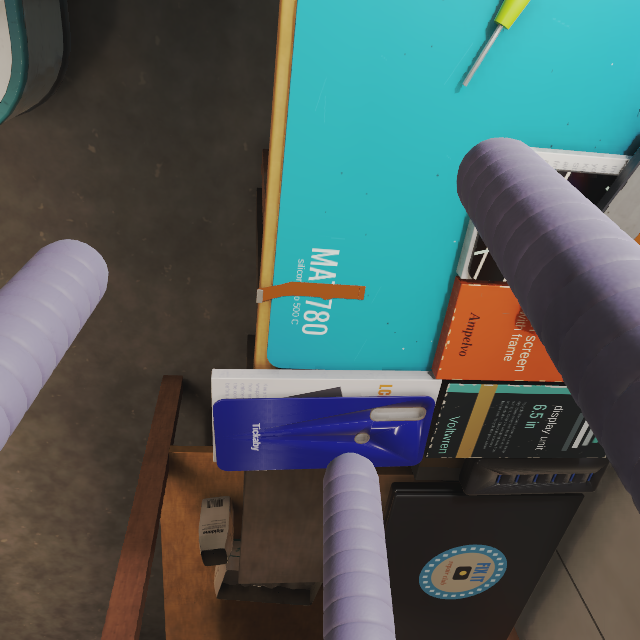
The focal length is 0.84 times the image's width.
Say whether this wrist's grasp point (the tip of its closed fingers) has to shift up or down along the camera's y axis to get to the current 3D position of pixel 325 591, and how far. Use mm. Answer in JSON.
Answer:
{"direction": "down", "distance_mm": 68}

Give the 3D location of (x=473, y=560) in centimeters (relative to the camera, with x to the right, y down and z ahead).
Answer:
(17.5, 27.3, 61.3)

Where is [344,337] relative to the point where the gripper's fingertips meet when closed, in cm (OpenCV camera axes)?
(2.1, 1.4, 24.2)

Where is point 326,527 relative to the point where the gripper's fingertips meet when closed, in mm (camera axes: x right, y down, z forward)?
(6, 58, 5)

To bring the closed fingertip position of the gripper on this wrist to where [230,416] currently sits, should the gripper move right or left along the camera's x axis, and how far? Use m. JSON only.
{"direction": "left", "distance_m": 0.061}

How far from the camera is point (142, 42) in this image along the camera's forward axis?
2.909 feet

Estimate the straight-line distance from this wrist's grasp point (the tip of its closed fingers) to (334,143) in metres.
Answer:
0.20

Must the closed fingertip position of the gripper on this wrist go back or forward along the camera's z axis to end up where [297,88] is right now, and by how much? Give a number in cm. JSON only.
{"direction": "forward", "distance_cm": 15.2}

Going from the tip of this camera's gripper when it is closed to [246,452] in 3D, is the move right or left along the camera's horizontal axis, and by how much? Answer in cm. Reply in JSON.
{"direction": "left", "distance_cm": 5.3}

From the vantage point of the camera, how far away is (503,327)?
376 millimetres

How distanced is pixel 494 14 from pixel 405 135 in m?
0.07

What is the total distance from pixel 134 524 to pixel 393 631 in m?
0.88

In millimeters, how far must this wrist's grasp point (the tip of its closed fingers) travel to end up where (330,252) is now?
210

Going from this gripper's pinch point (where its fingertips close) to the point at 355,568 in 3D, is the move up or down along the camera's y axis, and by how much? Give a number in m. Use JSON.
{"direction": "down", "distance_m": 0.062}

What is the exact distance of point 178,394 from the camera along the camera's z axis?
1188mm

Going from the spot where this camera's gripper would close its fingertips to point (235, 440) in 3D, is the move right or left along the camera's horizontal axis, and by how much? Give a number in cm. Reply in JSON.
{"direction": "left", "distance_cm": 6.0}

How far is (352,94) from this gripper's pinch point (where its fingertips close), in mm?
201

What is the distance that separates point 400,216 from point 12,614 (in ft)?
6.26

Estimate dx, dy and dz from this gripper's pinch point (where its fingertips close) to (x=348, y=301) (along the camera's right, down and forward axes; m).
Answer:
(0.023, -0.011, 0.227)

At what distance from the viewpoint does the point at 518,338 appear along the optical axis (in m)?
0.38
